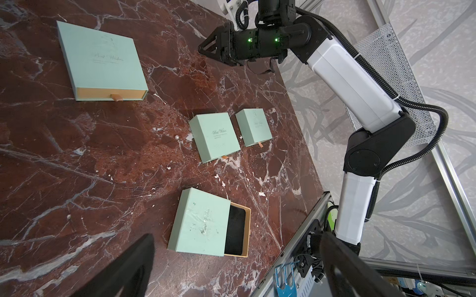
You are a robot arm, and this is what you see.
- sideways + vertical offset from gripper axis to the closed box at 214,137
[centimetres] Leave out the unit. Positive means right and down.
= [-4.8, 5.2]
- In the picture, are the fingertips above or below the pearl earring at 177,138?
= Below
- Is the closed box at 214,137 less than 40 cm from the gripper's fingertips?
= Yes
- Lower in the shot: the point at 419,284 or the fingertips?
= The point at 419,284
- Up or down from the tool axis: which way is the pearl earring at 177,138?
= down
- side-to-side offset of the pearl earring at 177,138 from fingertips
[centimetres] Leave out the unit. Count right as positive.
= -11.9
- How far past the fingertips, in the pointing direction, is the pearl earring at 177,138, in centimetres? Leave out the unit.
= 24.4
